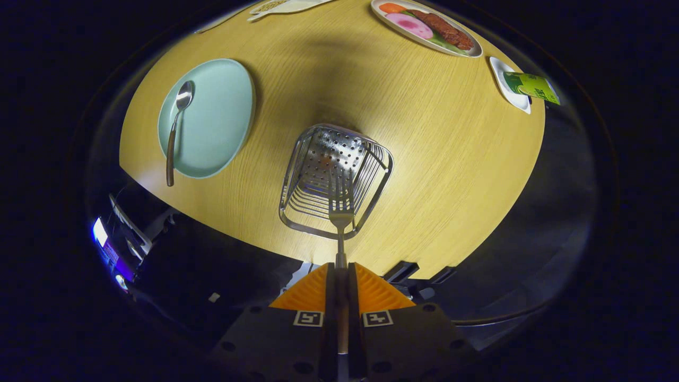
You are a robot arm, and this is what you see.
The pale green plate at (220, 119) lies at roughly 6.9 inches from the camera.
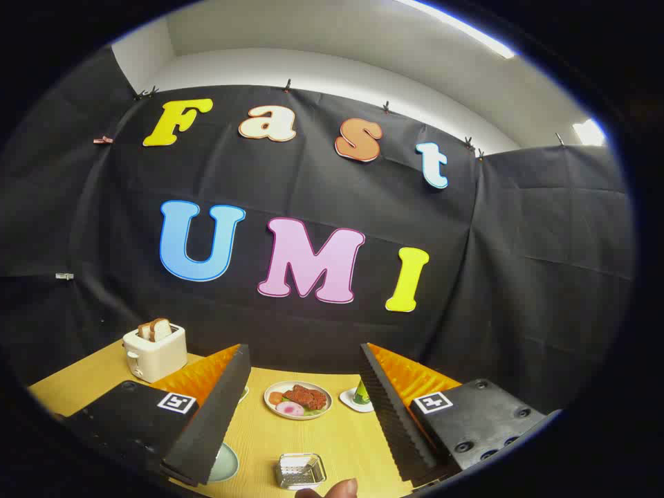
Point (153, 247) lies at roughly 26.6 inches from the camera.
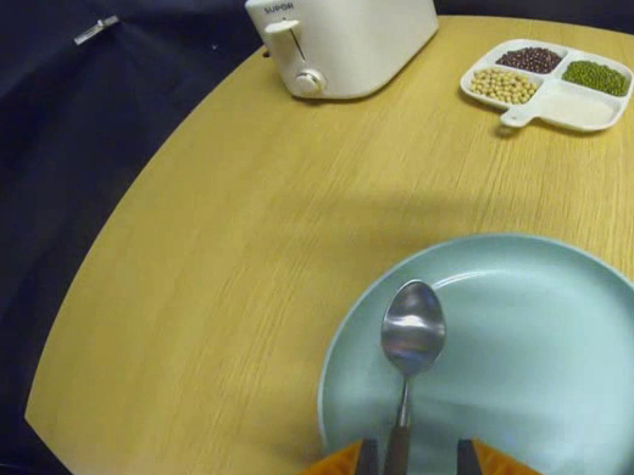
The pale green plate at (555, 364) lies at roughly 7.3 inches from the camera.
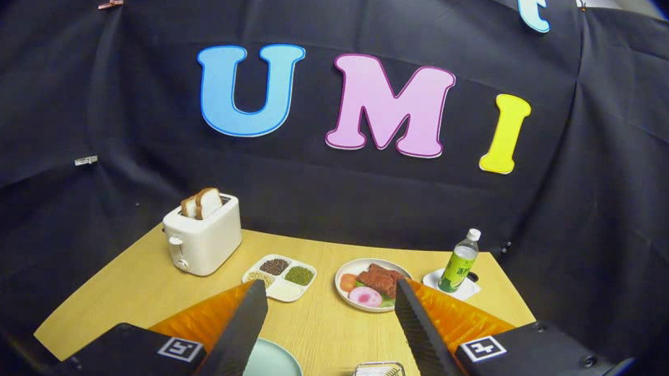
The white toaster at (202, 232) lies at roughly 21.8 inches from the camera.
